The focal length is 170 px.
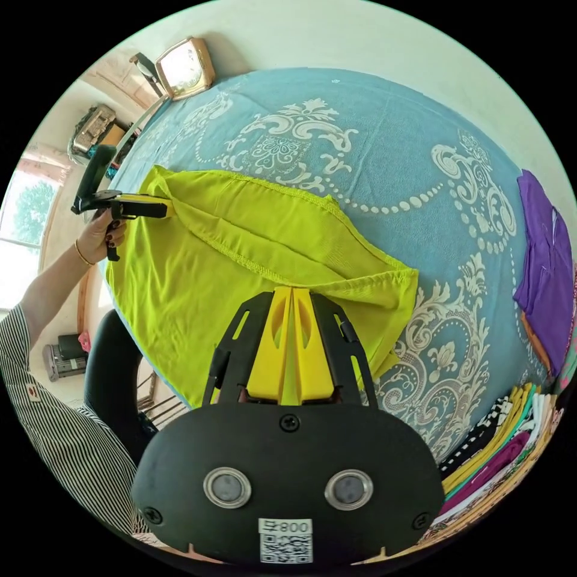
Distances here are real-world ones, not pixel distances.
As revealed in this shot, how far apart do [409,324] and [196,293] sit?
382 mm

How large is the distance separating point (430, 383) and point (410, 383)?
0.139 ft

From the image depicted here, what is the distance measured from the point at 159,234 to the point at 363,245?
440 mm

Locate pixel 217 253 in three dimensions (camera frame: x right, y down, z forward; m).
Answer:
(-0.138, -0.072, 0.293)

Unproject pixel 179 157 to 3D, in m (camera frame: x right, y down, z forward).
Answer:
(-0.378, -0.456, 0.384)

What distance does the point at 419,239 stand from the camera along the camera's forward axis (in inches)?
8.83

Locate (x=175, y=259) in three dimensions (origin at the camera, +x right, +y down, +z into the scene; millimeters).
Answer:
(-248, -69, 310)

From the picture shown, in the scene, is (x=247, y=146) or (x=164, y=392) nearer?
(x=247, y=146)

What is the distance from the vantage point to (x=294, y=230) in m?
0.26

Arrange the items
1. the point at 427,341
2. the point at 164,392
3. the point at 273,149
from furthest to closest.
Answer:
the point at 164,392
the point at 273,149
the point at 427,341

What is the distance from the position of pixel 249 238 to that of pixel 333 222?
0.14m

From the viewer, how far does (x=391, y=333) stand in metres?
0.21

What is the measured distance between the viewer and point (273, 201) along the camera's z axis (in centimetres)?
27.4

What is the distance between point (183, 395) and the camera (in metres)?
0.27

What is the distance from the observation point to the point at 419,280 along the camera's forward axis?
0.22 m

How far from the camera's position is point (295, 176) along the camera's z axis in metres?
0.28

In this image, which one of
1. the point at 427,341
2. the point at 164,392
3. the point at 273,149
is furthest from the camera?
the point at 164,392

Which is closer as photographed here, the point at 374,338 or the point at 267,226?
the point at 374,338

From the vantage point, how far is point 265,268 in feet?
0.85

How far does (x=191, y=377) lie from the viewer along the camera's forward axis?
0.28 m

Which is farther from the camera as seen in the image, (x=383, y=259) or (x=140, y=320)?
(x=140, y=320)

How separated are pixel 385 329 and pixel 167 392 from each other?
5.934 ft

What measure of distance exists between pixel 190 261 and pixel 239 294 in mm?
140
